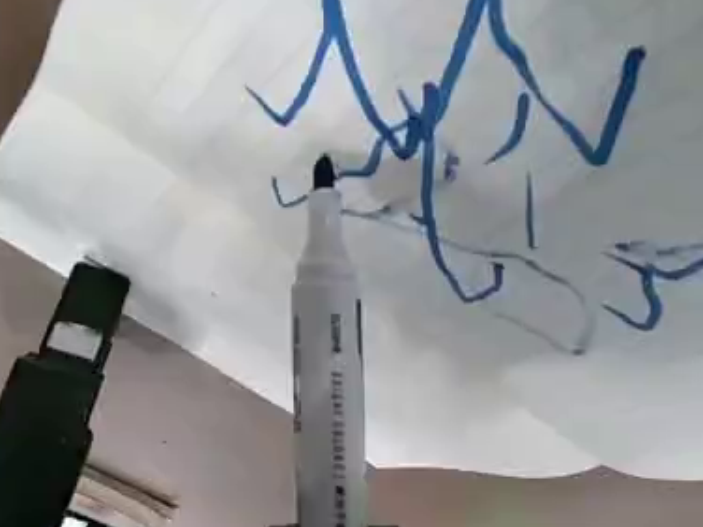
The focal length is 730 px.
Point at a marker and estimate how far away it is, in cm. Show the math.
Position in the image: (328, 344)
Endpoints: (296, 452), (364, 450)
Span in pixels = sqrt((364 - 296)**2 + (452 - 450)**2) = 68 px
Real span ~ 1.3 cm
Distance = focal length * real span / span in pixels = 730 * 1.3 / 68 = 14.0 cm
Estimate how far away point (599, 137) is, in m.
0.129
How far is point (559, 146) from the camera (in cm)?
13.4
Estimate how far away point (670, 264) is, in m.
0.149
